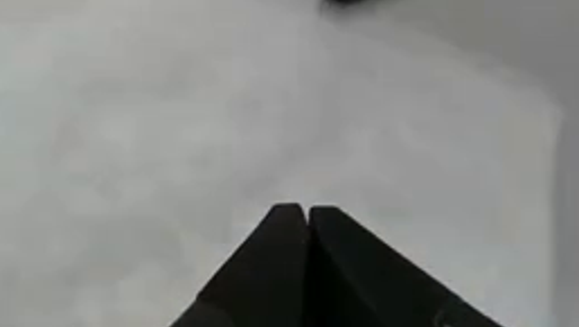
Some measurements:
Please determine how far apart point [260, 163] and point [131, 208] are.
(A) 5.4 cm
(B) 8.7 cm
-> A
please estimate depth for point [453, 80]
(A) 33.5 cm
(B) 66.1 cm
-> A
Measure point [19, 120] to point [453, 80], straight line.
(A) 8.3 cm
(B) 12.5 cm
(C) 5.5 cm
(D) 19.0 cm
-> D
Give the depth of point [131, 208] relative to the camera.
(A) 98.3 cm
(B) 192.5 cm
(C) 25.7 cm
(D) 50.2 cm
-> C
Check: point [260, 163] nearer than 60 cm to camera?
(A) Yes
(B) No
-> A
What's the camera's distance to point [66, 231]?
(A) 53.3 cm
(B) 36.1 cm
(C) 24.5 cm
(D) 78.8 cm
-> C
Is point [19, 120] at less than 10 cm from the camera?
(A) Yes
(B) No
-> B
